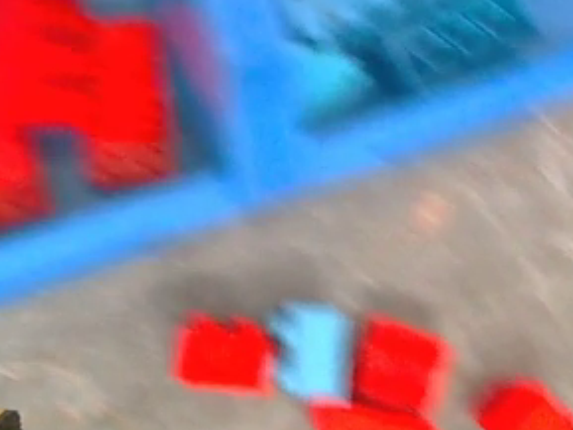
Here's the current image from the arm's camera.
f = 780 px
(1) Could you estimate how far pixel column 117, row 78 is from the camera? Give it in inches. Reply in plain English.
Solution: The camera sees pixel column 117, row 78 at a depth of 11.7 inches.
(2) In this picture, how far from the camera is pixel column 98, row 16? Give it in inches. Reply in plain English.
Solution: Measured from the camera, pixel column 98, row 16 is 12.5 inches away.
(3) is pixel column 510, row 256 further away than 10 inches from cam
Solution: Yes
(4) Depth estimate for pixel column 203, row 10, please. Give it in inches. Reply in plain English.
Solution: From the viewpoint of this photo, pixel column 203, row 10 is 8.4 inches away.
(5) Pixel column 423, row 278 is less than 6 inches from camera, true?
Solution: No
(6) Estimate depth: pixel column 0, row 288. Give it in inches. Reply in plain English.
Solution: The picture puts pixel column 0, row 288 at a depth of 10.1 inches.
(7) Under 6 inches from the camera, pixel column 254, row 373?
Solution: No
